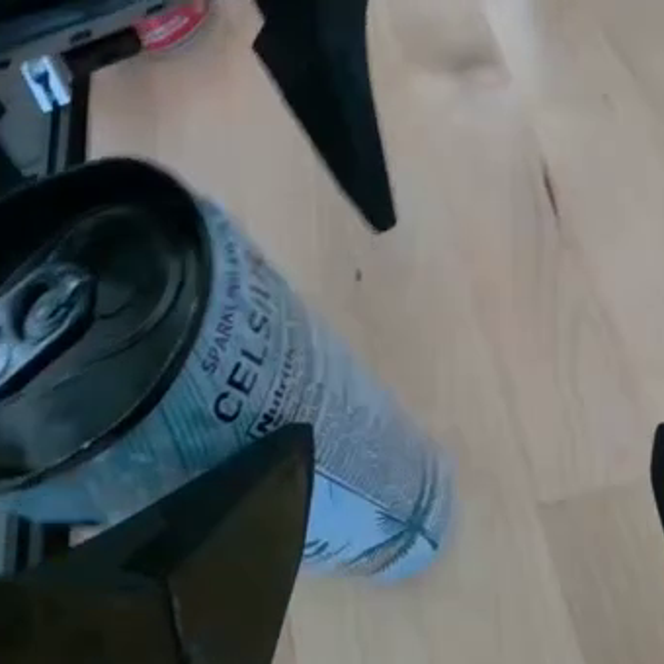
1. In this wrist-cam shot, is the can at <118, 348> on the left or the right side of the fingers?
left
